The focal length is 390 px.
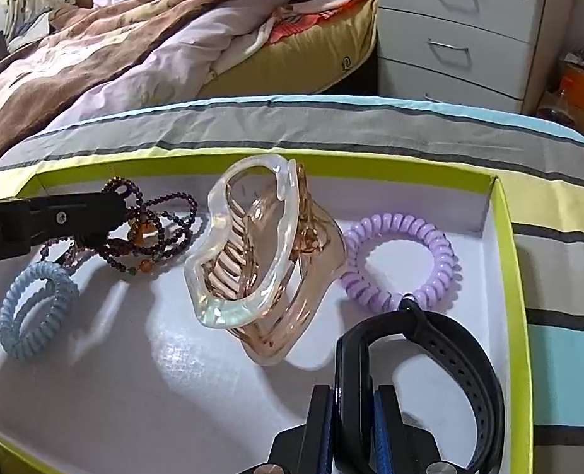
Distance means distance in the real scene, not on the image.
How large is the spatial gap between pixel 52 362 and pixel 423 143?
23.8 cm

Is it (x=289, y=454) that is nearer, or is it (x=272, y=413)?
(x=289, y=454)

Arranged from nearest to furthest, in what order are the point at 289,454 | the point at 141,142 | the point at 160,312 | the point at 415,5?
the point at 289,454 < the point at 160,312 < the point at 141,142 < the point at 415,5

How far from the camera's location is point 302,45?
788 millimetres

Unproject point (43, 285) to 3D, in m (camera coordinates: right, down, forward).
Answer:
(-0.145, 0.021, 0.191)

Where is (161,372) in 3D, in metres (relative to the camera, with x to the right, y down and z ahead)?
(-0.054, 0.052, 0.144)

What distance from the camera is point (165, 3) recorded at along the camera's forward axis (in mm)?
917

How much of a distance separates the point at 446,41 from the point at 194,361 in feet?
2.858

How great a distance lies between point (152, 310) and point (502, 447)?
0.150 metres

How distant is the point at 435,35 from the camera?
0.763 m

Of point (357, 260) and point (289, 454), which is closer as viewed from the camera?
point (289, 454)

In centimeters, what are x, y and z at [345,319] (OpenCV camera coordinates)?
(2.1, 3.2, 14.8)

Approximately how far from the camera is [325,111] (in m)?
0.264

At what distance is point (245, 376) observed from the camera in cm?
13.8

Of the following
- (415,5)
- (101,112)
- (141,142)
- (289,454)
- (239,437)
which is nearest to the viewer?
(289,454)

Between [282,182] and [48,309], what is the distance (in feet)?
0.472

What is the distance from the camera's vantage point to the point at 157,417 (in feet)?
0.430

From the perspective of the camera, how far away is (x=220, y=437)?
12.3 centimetres

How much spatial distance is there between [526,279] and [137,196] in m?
0.191

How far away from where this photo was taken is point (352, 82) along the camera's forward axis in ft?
3.116

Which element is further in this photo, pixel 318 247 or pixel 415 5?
pixel 415 5

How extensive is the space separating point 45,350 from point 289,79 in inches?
30.14

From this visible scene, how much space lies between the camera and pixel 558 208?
17.7 centimetres
